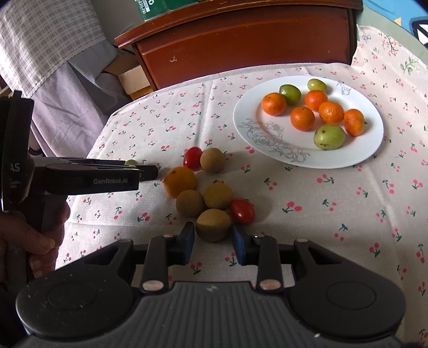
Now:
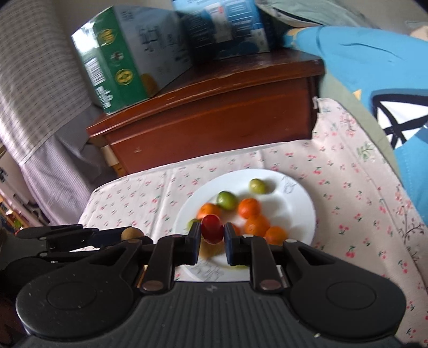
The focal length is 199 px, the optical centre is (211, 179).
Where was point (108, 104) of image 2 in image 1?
[148, 9]
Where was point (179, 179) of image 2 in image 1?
[222, 87]
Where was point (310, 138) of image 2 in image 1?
[350, 64]
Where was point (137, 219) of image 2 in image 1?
[177, 123]
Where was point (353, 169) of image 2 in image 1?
[398, 84]
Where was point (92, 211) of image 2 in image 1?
[112, 130]
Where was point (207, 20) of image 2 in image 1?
out of view
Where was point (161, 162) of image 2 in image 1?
[199, 74]
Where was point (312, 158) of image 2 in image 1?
[355, 78]
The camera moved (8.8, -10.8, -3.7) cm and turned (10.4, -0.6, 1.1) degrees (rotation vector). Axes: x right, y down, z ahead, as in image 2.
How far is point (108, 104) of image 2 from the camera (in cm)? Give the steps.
Same point in image 1: (148, 9)
Lens distortion: too large to triangulate
Estimated depth ≈ 33.9 cm
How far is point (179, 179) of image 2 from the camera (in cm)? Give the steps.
Same point in image 1: (222, 87)
Lens distortion: too large to triangulate
Estimated depth ≈ 40.7 cm
